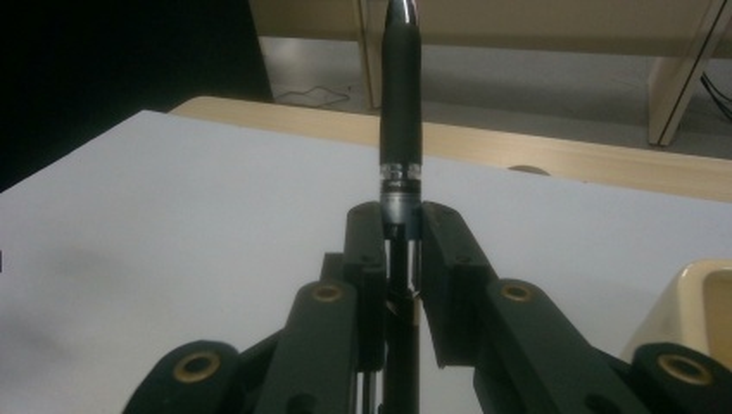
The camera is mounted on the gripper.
### Depth of point <429, 363> from the viewer (millimeters)?
227

### I want to know how far the beige container at <696, 302> is from the camera. Give it in millimeters.
119

### Say the depth of point <551, 180>. Give it in millimeters.
335

### Which object lies further away from the lens, point <575, 323> or point <114, 102>?
point <114, 102>

### Where along the depth axis is point <209, 288>, counting from the camera (millimeters)?
290

